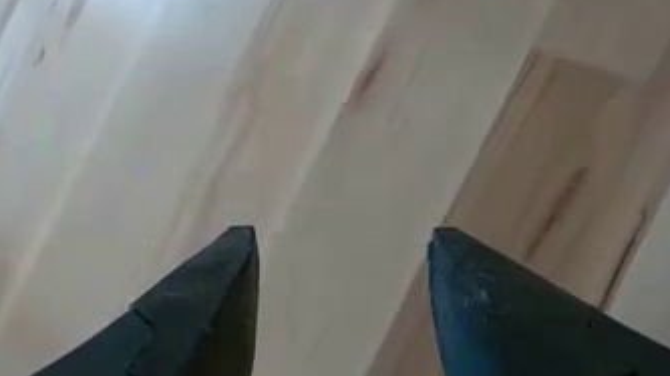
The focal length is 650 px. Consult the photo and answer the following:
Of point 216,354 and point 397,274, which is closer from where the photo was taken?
point 216,354

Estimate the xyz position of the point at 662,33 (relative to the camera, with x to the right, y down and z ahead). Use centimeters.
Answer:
(7.9, -3.8, 16.1)

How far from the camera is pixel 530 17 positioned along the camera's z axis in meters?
0.176

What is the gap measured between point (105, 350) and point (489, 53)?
0.141m

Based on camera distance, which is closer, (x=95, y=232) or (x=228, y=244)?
(x=228, y=244)

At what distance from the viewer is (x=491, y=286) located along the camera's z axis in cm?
8.4

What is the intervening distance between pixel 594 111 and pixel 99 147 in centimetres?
16.8

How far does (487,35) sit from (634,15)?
0.119ft

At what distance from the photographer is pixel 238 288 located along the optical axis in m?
0.084

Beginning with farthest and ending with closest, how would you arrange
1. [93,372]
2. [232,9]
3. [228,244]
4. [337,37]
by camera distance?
1. [232,9]
2. [337,37]
3. [228,244]
4. [93,372]

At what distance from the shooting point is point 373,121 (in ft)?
0.623

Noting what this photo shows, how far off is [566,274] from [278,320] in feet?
0.260

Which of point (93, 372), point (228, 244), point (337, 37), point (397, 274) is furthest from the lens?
point (337, 37)

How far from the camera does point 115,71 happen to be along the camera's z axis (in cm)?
24.2

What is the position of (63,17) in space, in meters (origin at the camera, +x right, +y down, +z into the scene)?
(-0.115, -0.072, 0.263)

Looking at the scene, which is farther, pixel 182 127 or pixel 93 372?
pixel 182 127

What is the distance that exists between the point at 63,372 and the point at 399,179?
13.1cm

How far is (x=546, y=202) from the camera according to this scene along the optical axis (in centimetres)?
16.5

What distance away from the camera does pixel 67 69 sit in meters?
0.255

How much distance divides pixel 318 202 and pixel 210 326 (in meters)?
0.123

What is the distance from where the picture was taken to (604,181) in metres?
0.160

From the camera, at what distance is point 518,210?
16.7 cm

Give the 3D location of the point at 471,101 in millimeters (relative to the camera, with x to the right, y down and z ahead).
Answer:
(37, -24, 178)
